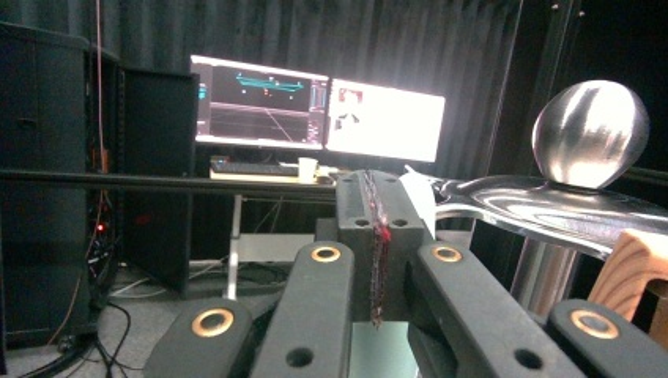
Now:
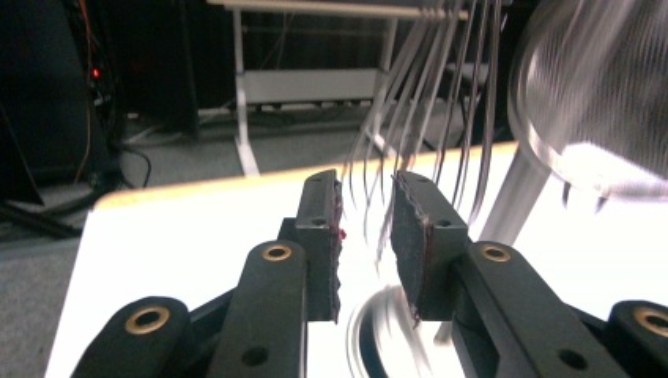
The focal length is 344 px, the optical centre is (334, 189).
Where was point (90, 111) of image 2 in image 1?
[83, 270]
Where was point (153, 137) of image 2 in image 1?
[140, 290]
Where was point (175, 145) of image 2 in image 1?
[161, 300]
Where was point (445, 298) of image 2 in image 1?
on the gripper
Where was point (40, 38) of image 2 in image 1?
[57, 211]
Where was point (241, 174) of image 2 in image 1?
hidden
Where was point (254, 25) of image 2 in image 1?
[254, 197]
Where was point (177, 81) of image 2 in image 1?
[175, 242]
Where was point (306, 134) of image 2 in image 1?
hidden
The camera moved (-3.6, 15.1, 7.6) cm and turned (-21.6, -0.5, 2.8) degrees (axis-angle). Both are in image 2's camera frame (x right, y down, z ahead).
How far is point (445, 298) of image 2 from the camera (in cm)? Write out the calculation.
Same point in image 1: it moves with the camera, so can't triangulate
Estimated depth ≈ 8.2 cm
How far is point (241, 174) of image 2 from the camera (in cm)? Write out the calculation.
Same point in image 1: hidden, so can't triangulate
Estimated depth ≈ 157.1 cm
